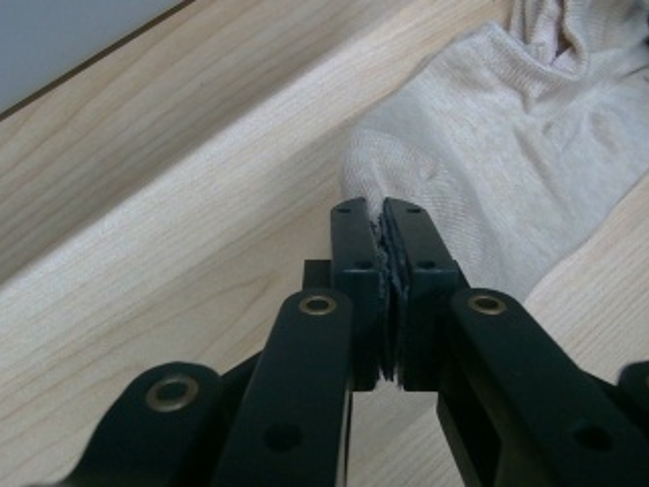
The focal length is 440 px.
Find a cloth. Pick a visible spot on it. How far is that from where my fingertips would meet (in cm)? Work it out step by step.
Where the fingertips would meet: pixel (362, 224), depth ≈ 10.8 cm
Cloth: pixel (518, 136), depth ≈ 16.3 cm
Ahead = object depth - fingertip depth = 16.3 - 10.8 = 5.5 cm
Right of the fingertips ≈ 6.0 cm
Down from the fingertips ≈ -3.5 cm
Distance = √(ahead² + right² + down²) = √(5.5² + 6.0² + (-3.5)²) = 8.9 cm
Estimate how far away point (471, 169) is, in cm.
15.9
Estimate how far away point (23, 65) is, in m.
0.13
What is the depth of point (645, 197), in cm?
17.2
